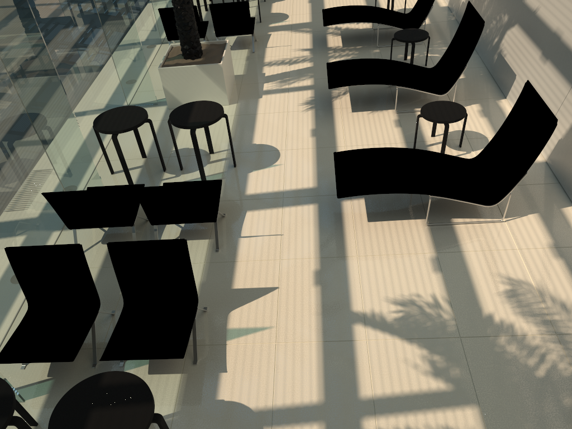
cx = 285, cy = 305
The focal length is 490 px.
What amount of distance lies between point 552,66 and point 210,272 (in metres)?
5.03

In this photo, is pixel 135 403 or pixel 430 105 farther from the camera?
pixel 430 105

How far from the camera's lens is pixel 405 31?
8.04 m

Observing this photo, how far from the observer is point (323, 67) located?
856cm

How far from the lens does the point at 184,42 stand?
750 centimetres

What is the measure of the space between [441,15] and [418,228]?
271 inches

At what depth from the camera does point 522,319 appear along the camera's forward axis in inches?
173

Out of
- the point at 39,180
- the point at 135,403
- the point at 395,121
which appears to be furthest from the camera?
the point at 395,121

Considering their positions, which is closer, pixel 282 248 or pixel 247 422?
pixel 247 422

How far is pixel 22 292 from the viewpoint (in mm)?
5061

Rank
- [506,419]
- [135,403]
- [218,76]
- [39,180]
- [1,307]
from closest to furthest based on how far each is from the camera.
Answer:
1. [135,403]
2. [506,419]
3. [1,307]
4. [39,180]
5. [218,76]

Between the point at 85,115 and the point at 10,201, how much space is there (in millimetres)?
2264

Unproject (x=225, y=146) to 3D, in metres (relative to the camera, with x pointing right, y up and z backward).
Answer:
(-0.86, 2.26, -6.95)

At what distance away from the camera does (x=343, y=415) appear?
3.89 meters

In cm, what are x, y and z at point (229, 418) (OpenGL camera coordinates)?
(-46, -92, -395)

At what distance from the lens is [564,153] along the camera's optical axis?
5.70m

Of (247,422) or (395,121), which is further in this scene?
(395,121)

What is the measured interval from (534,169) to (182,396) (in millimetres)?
4962

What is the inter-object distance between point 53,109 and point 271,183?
257cm

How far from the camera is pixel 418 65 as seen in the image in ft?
27.2

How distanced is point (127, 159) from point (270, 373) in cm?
436

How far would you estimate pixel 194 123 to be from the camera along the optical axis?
19.2ft

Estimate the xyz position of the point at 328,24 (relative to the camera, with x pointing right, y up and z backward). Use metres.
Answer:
(0.76, 5.01, -8.71)
